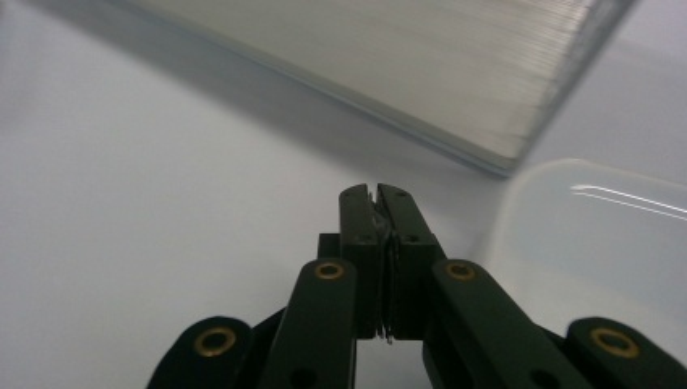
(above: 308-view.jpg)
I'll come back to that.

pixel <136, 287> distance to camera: 175 millimeters.
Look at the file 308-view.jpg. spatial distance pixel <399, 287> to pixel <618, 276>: 148 millimeters.
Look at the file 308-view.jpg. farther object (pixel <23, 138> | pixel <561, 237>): Pixel <23, 138>.
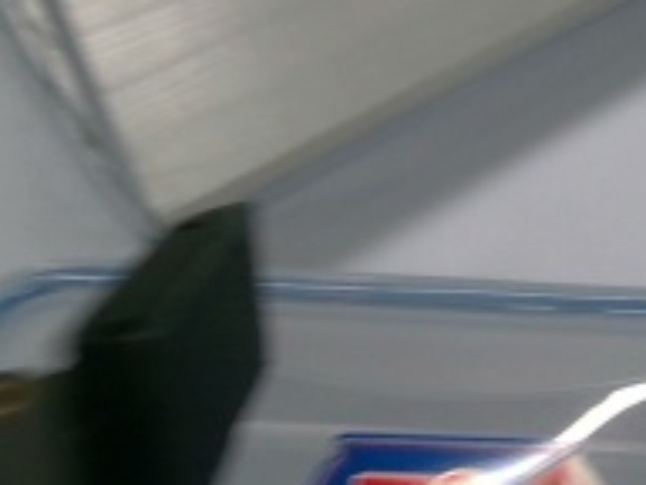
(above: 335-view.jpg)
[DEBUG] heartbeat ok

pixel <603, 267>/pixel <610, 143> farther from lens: Pixel <610, 143>.
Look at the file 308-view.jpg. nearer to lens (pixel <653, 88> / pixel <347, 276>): Pixel <347, 276>.
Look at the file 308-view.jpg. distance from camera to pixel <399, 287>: 77 millimeters.
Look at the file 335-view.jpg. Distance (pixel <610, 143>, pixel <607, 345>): 89 millimeters.
